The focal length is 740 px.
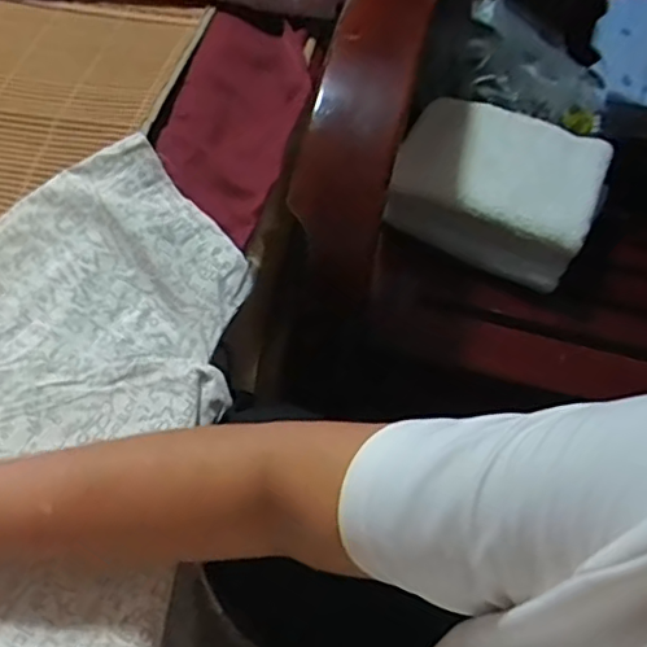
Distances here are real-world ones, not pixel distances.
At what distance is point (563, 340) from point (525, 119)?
0.251 metres

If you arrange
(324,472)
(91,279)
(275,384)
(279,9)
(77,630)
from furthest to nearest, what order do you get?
(275,384)
(279,9)
(91,279)
(77,630)
(324,472)

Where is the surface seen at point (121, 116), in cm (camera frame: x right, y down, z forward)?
(-17.6, -18.0, 64.4)

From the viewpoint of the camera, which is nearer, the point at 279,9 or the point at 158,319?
the point at 158,319

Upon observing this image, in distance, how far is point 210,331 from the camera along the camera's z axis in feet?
1.838

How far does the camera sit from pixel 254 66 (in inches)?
28.18

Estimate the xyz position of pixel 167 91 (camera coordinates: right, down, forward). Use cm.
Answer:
(-13.8, -20.6, 65.9)

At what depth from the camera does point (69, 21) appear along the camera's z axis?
0.728 meters

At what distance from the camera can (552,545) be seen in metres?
0.283

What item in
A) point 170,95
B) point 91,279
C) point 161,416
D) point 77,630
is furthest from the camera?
point 170,95

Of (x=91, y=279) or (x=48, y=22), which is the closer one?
(x=91, y=279)

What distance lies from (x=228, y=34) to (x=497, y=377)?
16.58 inches

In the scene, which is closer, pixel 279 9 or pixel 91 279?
pixel 91 279

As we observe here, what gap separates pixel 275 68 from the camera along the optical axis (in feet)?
2.372

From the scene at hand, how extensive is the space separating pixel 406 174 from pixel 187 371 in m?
0.314

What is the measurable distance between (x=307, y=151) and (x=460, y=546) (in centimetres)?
34.0

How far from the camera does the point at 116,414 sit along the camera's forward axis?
0.513 metres

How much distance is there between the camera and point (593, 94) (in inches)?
32.80

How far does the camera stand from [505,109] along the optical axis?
2.686 feet

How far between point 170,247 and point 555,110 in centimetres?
52.3

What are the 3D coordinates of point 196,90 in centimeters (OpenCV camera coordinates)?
(-11.6, -21.3, 67.8)

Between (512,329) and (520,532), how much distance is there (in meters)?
0.454

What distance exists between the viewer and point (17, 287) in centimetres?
56.0
